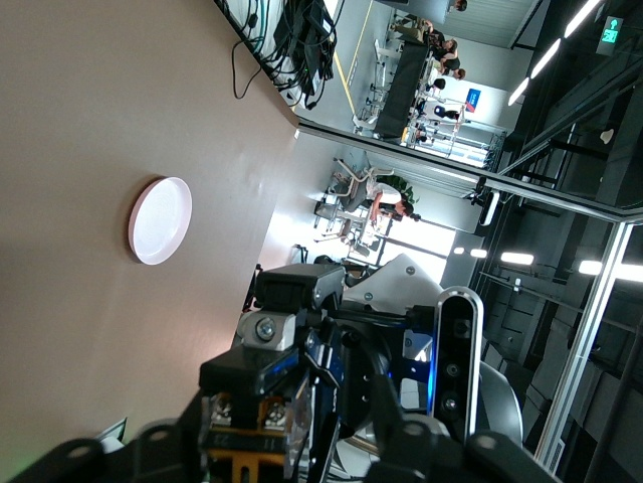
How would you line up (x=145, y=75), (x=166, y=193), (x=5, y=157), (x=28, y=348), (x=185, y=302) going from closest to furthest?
(x=5, y=157) < (x=28, y=348) < (x=145, y=75) < (x=166, y=193) < (x=185, y=302)

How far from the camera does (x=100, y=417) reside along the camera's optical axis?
2.718 feet

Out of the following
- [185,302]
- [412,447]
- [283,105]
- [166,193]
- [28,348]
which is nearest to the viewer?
[412,447]

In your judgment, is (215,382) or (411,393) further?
(411,393)

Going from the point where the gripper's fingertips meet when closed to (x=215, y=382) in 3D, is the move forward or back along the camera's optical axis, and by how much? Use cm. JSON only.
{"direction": "back", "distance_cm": 4.2}

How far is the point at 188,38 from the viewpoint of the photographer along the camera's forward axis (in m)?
0.718

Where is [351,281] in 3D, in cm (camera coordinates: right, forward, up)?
(1.8, 26.4, -2.4)

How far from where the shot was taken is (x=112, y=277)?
72.1 centimetres

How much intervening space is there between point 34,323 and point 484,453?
68.6cm

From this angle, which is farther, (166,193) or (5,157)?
(166,193)

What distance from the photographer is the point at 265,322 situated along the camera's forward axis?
143 millimetres

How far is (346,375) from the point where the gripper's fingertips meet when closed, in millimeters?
65

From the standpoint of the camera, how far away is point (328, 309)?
0.178 metres

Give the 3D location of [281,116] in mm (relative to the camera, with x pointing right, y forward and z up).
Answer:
(-143, 1295, 431)

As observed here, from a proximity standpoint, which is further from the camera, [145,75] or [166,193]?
[166,193]

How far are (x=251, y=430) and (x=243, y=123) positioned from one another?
102.3 cm

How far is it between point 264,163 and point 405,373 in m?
1.137

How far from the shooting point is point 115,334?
0.788 m

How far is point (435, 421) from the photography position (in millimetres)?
183

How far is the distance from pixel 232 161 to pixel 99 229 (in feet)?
1.533

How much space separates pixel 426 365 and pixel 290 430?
12.3 centimetres

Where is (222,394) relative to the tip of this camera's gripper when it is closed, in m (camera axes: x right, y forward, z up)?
(-0.022, -0.043, 0.016)

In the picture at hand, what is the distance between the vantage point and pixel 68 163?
0.553m

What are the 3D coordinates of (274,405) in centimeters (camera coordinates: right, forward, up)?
(-1.6, 12.1, -5.0)

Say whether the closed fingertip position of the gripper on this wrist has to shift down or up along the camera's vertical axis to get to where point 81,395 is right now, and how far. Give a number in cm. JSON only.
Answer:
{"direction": "down", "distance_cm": 22.8}

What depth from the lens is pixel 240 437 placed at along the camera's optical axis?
0.115 meters

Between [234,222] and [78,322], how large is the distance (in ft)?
1.903
